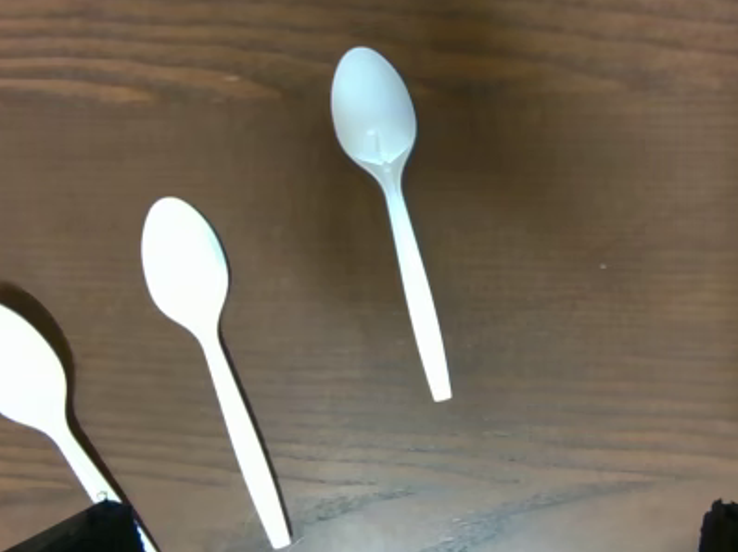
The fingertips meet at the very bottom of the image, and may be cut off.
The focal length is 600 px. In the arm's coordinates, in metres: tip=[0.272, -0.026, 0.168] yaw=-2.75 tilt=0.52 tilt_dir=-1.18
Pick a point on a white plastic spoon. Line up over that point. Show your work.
White plastic spoon: pixel (10, 360)
Where the gripper would land: (408, 423)
Gap right in the image ≈ -0.179 m
Gap up in the image ≈ 0.027 m
Image right, in the arm's axes = (cos(yaw), sin(yaw)) = (cos(-2.75), sin(-2.75)) = (-0.924, -0.382)
Image up, in the arm's axes = (-sin(yaw), cos(yaw)) = (0.382, -0.924)
Move = gap right × image right + gap up × image up = -0.179 × (-0.924, -0.382) + 0.027 × (0.382, -0.924) = (0.176, 0.043) m
Target = tip + move = (0.272, -0.026) + (0.176, 0.043) = (0.448, 0.017) m
Distance to move = √(0.176² + 0.043²) = 0.181 m
Lined up to begin with (within 0.02 m)? 0.181 ≥ 0.02, so no
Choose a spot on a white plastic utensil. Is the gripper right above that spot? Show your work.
White plastic utensil: pixel (368, 97)
Where the gripper would land: (408, 423)
Gap right in the image ≈ -0.020 m
Gap up in the image ≈ 0.150 m
Image right, in the arm's axes = (cos(yaw), sin(yaw)) = (cos(-2.75), sin(-2.75)) = (-0.924, -0.382)
Image up, in the arm's axes = (-sin(yaw), cos(yaw)) = (0.382, -0.924)
Move = gap right × image right + gap up × image up = -0.020 × (-0.924, -0.382) + 0.150 × (0.382, -0.924) = (0.076, -0.131) m
Target = tip + move = (0.272, -0.026) + (0.076, -0.131) = (0.348, -0.157) m
Distance to move = √(0.076² + (-0.131)²) = 0.151 m
Lined up (within 0.02 m)? 0.151 ≥ 0.02, so no
